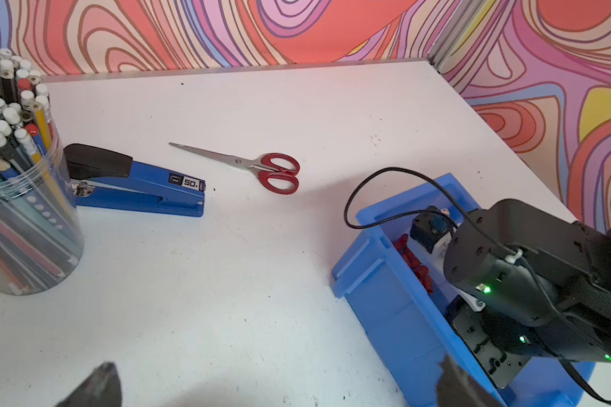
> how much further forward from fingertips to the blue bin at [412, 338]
18 centimetres
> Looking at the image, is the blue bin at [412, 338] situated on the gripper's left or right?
right
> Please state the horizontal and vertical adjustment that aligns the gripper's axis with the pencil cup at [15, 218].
18 centimetres to the left; 5 centimetres down
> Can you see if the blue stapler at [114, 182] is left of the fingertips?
yes
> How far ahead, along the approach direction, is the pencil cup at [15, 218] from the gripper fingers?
15 centimetres
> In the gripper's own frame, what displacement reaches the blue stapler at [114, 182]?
17 centimetres to the left; 8 centimetres down; 27 centimetres forward
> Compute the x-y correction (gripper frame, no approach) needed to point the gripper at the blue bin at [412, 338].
13 centimetres to the right; 19 centimetres down
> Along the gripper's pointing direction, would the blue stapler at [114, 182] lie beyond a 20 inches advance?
no
